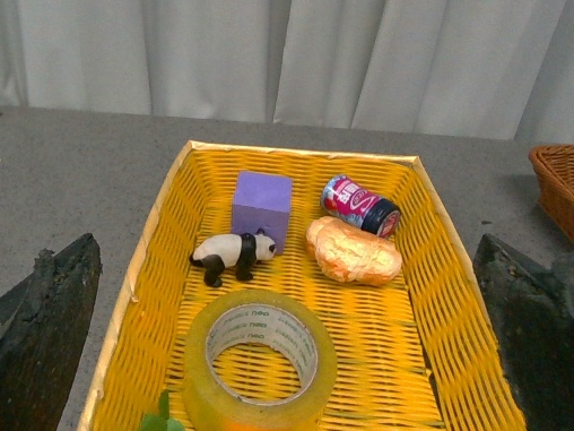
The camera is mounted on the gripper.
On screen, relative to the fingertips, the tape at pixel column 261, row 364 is lower.
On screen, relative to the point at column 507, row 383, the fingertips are higher.
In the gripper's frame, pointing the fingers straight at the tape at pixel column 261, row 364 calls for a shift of 0.3 inches to the right and 10.5 inches down.
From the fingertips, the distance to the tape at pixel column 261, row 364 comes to 12.3 inches.
